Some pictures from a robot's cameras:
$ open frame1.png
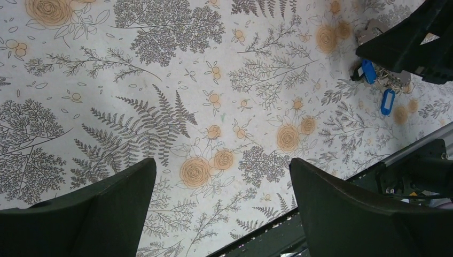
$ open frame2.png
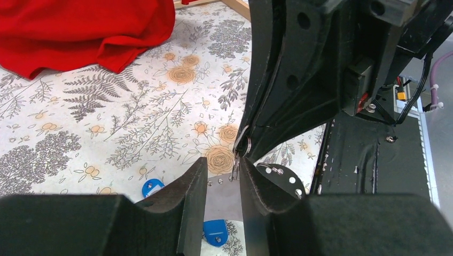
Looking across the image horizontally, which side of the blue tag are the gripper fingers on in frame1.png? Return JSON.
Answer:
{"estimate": "left"}
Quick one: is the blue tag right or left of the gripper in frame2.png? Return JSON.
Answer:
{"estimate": "left"}
